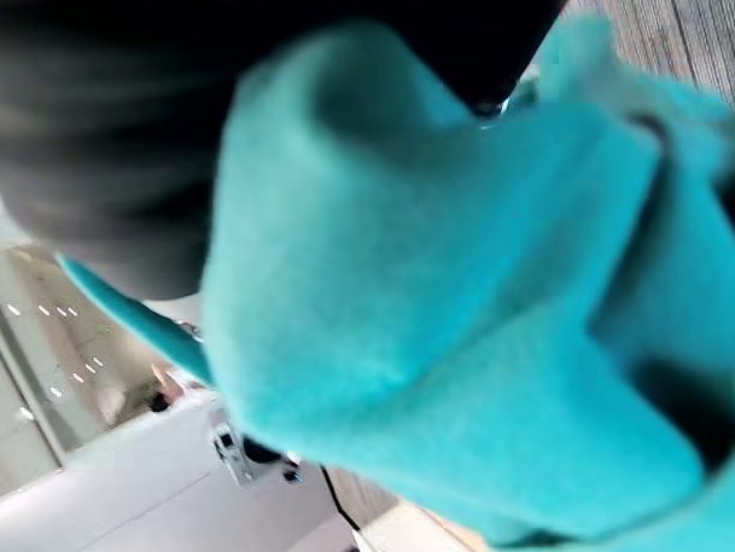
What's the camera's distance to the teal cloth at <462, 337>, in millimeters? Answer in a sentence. Looking through the camera, the teal cloth at <462, 337> is about 53 millimeters away.
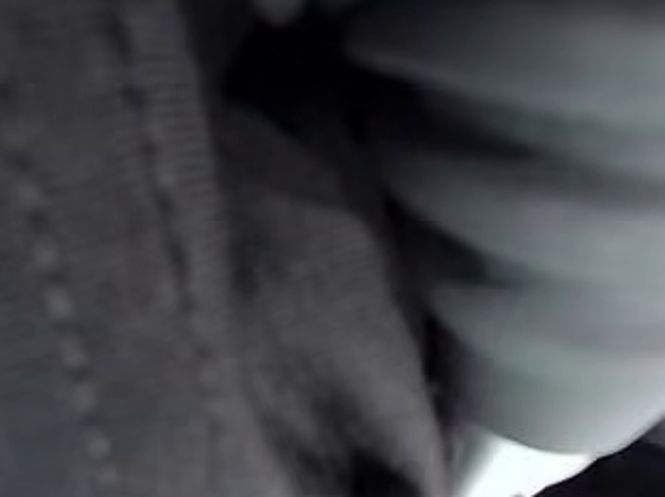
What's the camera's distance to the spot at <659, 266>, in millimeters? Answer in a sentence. Looking through the camera, the spot at <659, 266> is about 70 millimeters away.
